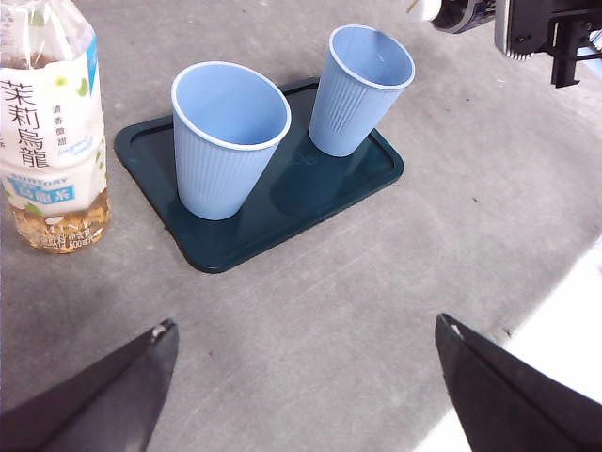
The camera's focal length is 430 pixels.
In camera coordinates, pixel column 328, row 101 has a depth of 41 centimetres.
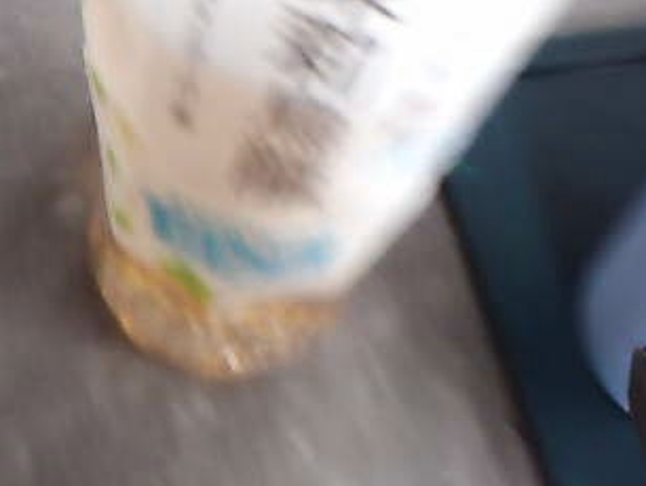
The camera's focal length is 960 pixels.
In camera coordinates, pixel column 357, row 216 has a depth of 12 centimetres.
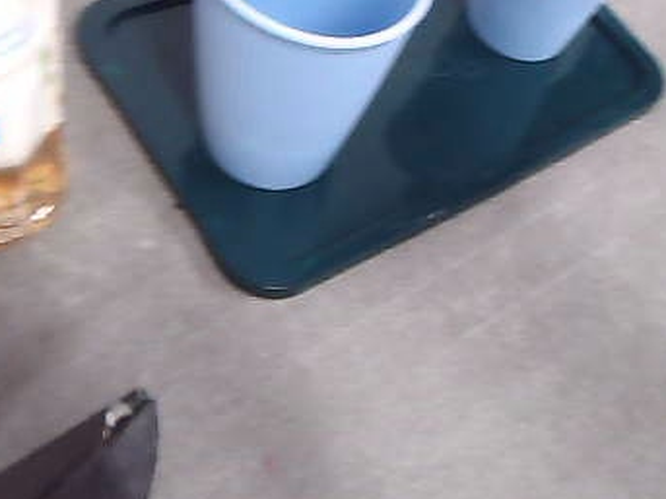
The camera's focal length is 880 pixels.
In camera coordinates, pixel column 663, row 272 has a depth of 41 centimetres.
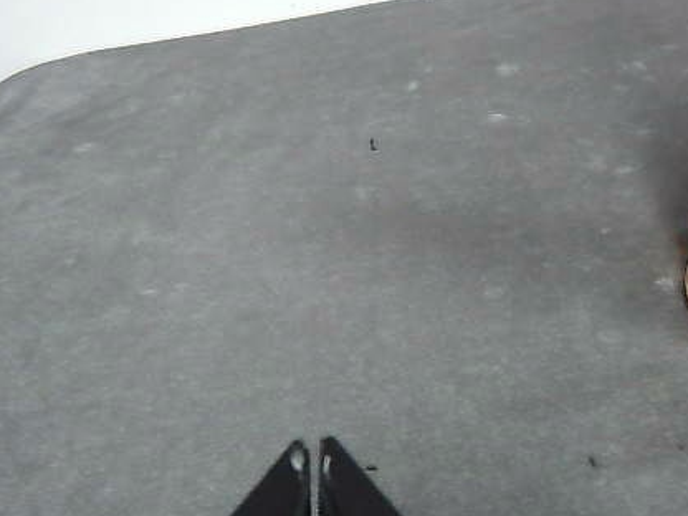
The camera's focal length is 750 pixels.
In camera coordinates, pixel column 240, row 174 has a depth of 46 centimetres.
